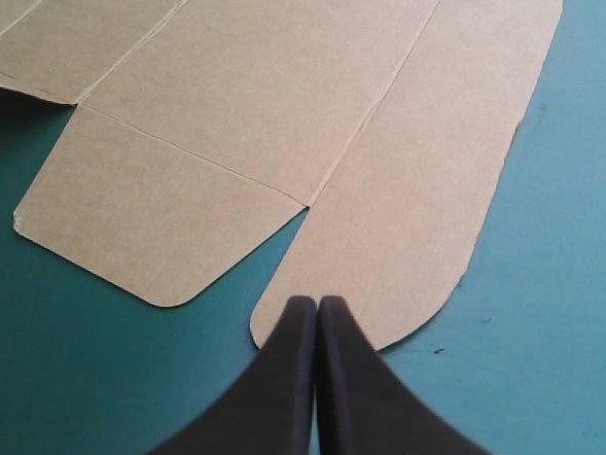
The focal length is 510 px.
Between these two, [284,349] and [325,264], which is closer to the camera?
[284,349]

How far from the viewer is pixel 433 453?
0.210ft

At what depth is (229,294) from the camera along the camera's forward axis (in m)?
0.279

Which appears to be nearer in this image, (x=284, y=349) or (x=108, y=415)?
(x=284, y=349)

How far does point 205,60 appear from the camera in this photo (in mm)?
373

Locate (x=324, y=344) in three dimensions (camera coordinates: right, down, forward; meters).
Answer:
(0.004, 0.022, 0.097)

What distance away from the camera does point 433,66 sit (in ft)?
1.259

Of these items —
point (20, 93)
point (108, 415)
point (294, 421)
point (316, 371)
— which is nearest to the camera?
point (294, 421)

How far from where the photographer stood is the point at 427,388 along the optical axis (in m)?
0.257

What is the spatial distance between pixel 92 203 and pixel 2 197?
0.176 ft

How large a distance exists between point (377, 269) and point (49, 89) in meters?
0.254

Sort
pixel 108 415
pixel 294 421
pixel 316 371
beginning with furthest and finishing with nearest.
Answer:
pixel 108 415, pixel 316 371, pixel 294 421

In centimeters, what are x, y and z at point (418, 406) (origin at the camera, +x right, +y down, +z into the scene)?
(1.7, 2.7, 7.8)

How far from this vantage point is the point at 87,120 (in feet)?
1.105

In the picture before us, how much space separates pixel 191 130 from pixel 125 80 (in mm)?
68

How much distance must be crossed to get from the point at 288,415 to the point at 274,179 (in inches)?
9.93

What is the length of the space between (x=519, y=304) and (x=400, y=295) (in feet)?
0.215

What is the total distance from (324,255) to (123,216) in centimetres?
11.9

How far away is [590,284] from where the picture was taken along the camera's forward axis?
0.955ft

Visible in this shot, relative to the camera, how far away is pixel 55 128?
334mm

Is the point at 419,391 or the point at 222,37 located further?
the point at 222,37

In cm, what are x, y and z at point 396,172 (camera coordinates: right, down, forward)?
(6.1, -3.6, 32.7)

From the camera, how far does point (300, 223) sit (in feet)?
0.995
